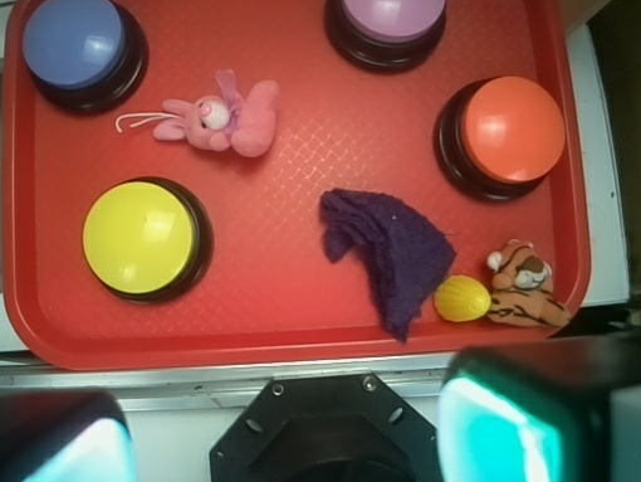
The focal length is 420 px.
Taking 70 cm as the threshold, is pixel [228, 39] beyond it from the camera? Reply YES or NO. Answer: NO
Please report the distance between the lens and pixel [517, 313]. Answer in a sentence. Answer: I'd estimate 28.1 cm.
Looking at this photo, is pixel [595, 98] or pixel [422, 439] farther from where the picture was taken? Answer in a sentence. Answer: I'd go with pixel [595, 98].
What depth does the camera see pixel [438, 9] at? Answer in a sentence. Answer: It's about 28.7 cm away.
What is the distance between the camera and pixel [13, 195]? Answer in a sentence. Answer: The camera is 26.2 cm from pixel [13, 195].
